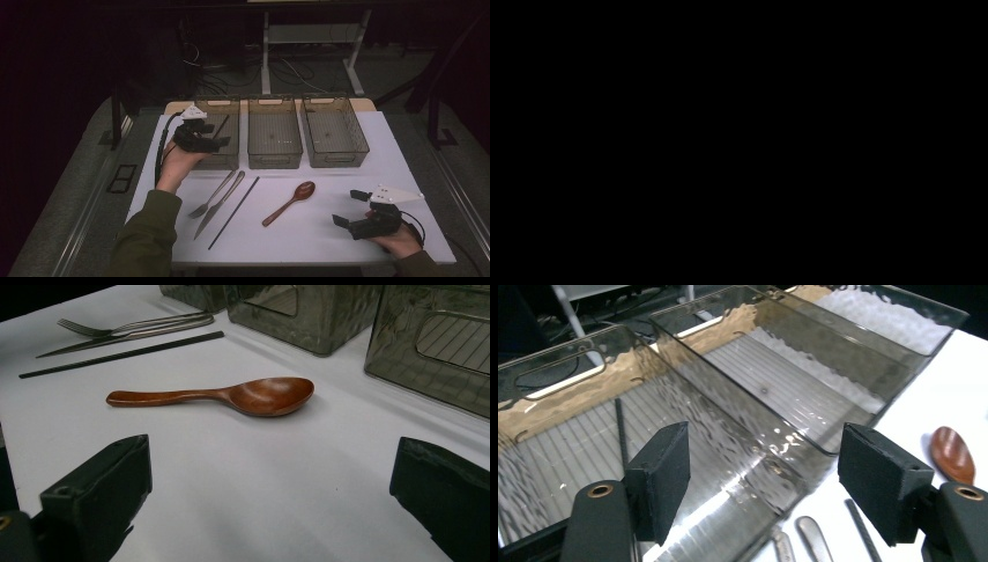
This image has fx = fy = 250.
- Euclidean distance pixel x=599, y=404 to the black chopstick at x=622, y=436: 6 centimetres
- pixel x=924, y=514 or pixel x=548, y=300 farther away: pixel x=548, y=300
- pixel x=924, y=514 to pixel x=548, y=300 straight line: 199 centimetres
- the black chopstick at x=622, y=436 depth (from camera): 27 centimetres
